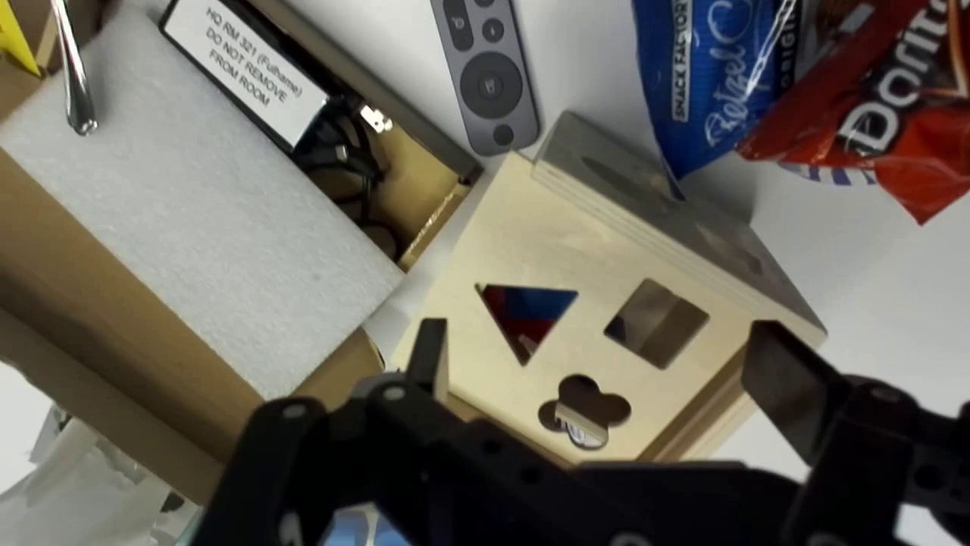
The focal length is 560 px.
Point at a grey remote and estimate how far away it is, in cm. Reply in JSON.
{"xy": [489, 116], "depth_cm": 35.6}
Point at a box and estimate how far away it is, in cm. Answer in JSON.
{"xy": [604, 289], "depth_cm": 24.9}
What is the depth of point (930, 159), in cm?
24.6
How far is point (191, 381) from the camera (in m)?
0.344
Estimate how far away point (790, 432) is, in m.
0.136
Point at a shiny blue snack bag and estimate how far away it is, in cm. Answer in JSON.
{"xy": [715, 44], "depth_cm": 25.1}
